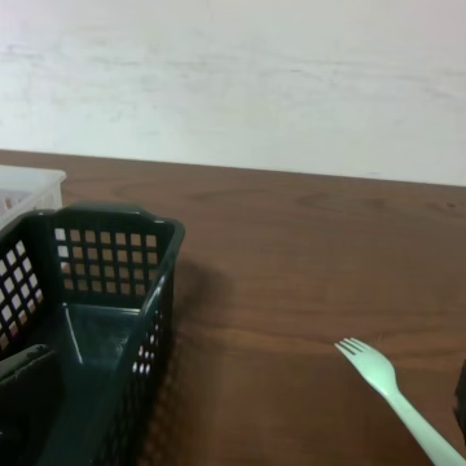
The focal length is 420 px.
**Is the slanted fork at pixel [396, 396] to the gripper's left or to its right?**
right

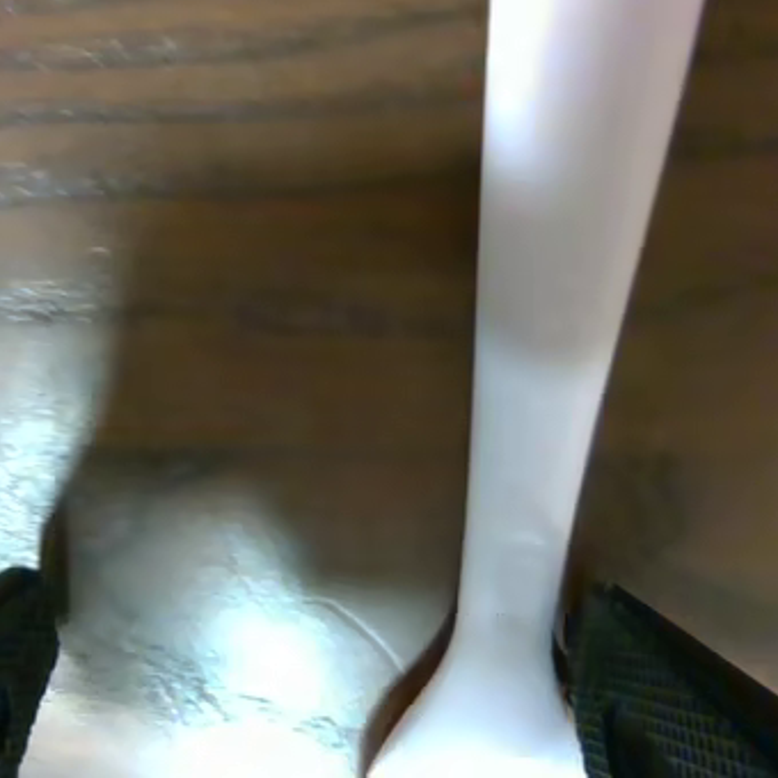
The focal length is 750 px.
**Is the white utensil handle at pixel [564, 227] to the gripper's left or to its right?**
right

